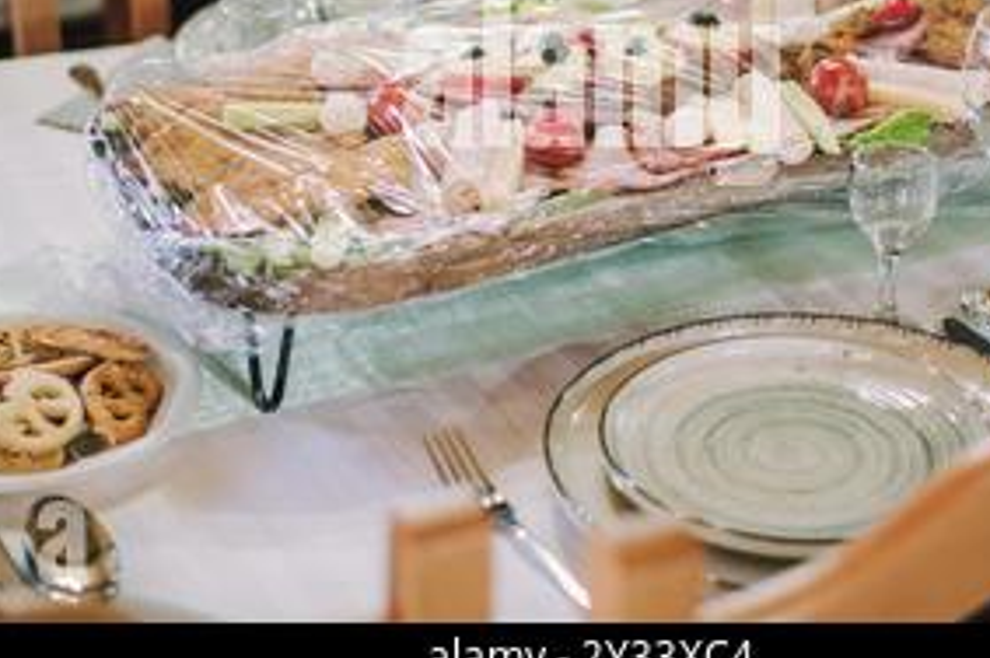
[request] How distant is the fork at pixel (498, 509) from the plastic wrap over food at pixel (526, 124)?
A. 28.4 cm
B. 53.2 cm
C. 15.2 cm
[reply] A
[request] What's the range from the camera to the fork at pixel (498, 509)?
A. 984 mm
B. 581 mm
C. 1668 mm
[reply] C
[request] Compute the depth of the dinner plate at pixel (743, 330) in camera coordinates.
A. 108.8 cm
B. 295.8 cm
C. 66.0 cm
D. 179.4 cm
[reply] D
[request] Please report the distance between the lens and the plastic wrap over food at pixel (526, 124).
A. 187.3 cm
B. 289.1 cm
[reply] A
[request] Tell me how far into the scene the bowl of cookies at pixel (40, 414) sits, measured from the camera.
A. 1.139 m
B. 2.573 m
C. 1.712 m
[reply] C
